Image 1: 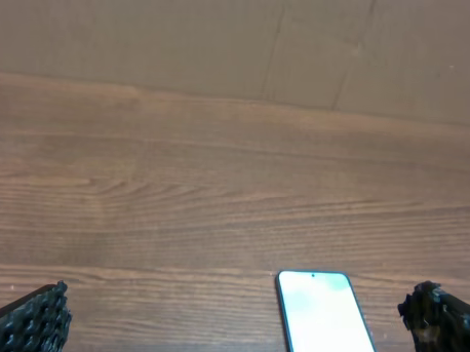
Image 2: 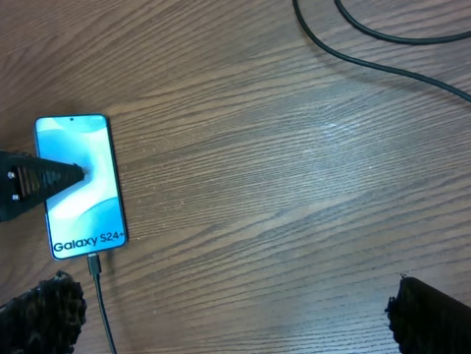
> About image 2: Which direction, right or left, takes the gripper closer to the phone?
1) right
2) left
2)
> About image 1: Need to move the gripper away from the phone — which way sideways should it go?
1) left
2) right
1)
